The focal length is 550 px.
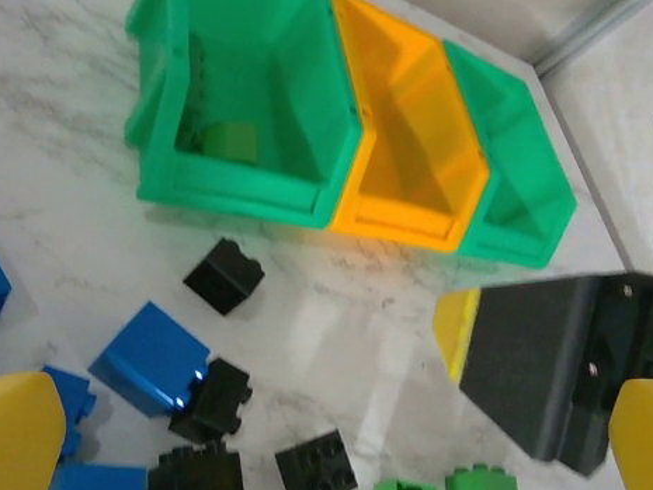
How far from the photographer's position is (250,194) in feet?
1.037

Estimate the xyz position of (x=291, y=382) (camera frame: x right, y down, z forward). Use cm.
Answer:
(-2.0, 7.9, 31.9)

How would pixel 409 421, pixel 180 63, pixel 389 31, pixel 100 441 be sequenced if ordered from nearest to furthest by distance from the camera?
pixel 100 441
pixel 180 63
pixel 409 421
pixel 389 31

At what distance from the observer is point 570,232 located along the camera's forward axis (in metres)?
0.625

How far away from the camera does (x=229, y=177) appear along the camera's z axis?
11.96 inches

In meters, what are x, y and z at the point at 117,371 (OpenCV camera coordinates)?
(-0.092, 0.055, 0.241)

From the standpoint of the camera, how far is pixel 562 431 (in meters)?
0.167

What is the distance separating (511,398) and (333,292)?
0.667 ft

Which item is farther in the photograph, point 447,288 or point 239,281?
point 447,288

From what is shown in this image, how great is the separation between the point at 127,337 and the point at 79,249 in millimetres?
66

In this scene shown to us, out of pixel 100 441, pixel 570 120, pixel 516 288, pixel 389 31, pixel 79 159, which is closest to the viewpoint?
pixel 516 288

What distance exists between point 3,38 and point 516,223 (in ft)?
1.388

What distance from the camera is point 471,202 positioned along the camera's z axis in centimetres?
40.7

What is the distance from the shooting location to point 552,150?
49.5 centimetres

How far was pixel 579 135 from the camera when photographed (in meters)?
0.789

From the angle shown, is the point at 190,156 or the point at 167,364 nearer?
the point at 167,364

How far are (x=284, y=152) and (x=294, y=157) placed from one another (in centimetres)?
1.4

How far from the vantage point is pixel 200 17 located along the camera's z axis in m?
0.383

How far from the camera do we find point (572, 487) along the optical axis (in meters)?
0.423

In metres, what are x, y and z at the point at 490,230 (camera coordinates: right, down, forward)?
(0.130, -0.011, 0.432)

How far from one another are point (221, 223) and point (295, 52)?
0.475 feet

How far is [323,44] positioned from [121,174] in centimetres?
15.9

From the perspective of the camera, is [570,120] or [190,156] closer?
[190,156]
